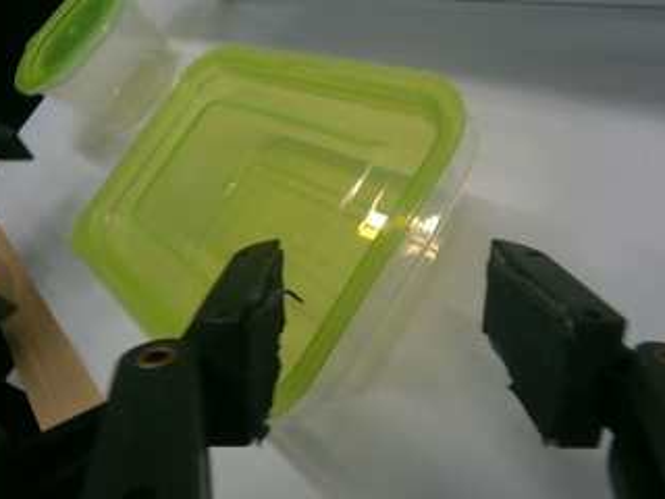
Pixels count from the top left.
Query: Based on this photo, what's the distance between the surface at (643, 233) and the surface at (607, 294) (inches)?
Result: The real-world distance between the surface at (643, 233) and the surface at (607, 294) is approximately 0.8 inches.
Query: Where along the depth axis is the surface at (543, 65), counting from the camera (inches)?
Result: In this image, the depth of the surface at (543, 65) is roughly 6.7 inches.
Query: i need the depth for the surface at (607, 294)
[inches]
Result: The distance between the lens and the surface at (607, 294) is 5.0 inches.
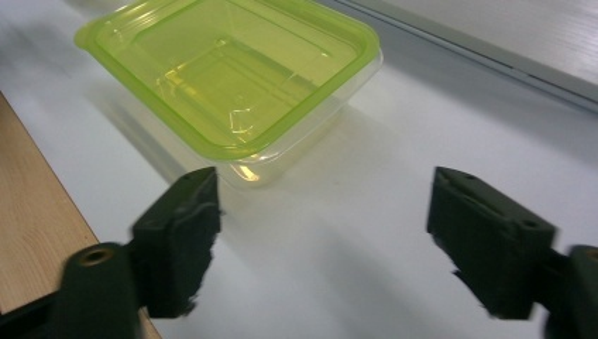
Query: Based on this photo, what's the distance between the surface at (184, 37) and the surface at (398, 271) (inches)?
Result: The real-world distance between the surface at (184, 37) and the surface at (398, 271) is approximately 9.0 inches.
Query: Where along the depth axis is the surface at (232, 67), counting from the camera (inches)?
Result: In this image, the depth of the surface at (232, 67) is roughly 8.9 inches.
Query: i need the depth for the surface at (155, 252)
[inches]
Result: The distance between the lens and the surface at (155, 252) is 2.6 inches.
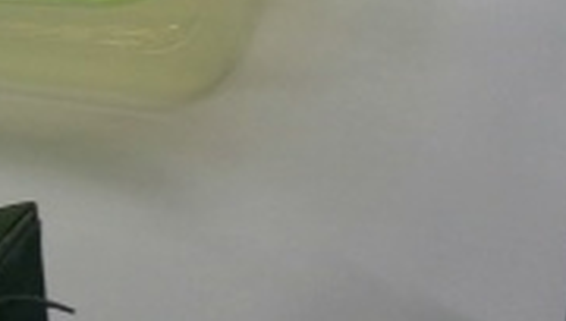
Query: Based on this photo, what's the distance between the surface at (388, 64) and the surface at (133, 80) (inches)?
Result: The real-world distance between the surface at (388, 64) and the surface at (133, 80) is approximately 2.6 inches.
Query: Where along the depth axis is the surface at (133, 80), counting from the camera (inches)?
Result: In this image, the depth of the surface at (133, 80) is roughly 7.0 inches.
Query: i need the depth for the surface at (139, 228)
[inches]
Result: The distance between the lens and the surface at (139, 228) is 6.1 inches.
